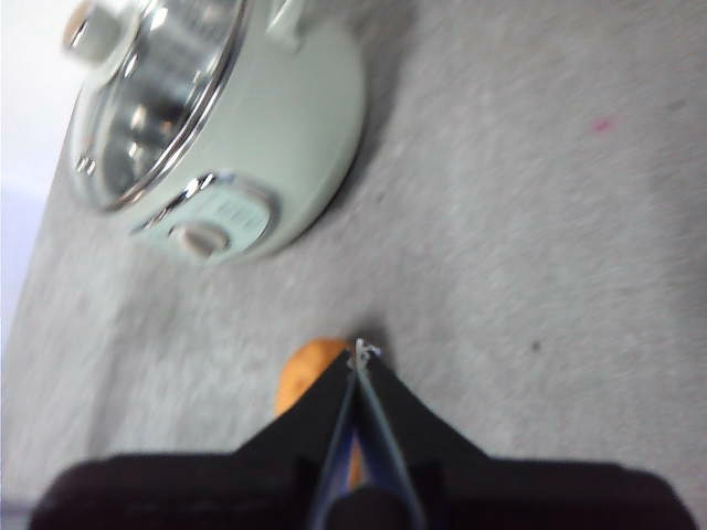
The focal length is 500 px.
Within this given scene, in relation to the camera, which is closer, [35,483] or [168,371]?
[168,371]

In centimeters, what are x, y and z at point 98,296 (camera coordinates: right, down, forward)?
(-34.7, 4.4, 65.9)

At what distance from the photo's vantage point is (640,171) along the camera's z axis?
0.867ft

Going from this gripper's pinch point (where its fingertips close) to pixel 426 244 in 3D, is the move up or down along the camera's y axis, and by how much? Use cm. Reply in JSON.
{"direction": "up", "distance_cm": 3.9}

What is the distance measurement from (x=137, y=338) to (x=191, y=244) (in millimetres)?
258

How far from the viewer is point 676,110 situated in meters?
0.26

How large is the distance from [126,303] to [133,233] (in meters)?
0.26

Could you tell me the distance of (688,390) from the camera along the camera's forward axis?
22.4cm

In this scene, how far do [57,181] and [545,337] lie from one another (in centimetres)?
93.7

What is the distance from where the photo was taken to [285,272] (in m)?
0.43

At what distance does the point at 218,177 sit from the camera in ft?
1.08

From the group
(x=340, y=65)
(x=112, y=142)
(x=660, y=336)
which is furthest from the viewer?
(x=112, y=142)

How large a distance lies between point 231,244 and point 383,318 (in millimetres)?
128

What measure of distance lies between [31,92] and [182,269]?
22.26 inches

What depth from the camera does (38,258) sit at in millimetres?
868

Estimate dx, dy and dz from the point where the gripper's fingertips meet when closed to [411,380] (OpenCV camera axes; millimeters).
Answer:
(32, 49, 184)

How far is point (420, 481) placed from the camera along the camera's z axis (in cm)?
6.8

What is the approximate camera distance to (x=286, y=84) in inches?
13.03

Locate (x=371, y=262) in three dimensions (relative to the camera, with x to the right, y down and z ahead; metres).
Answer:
(0.007, -0.001, 0.368)

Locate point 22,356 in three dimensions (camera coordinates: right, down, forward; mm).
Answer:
(-528, 144, 777)

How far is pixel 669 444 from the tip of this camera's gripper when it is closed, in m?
0.17

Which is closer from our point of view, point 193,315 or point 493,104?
point 493,104

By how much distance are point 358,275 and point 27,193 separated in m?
0.84

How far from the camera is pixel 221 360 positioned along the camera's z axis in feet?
1.48

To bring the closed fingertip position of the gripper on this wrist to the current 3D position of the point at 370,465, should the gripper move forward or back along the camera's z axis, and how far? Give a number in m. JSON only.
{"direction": "back", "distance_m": 0.028}

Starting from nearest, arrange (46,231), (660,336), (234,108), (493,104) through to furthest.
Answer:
(660,336) < (234,108) < (493,104) < (46,231)

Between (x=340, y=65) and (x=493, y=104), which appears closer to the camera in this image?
(x=493, y=104)
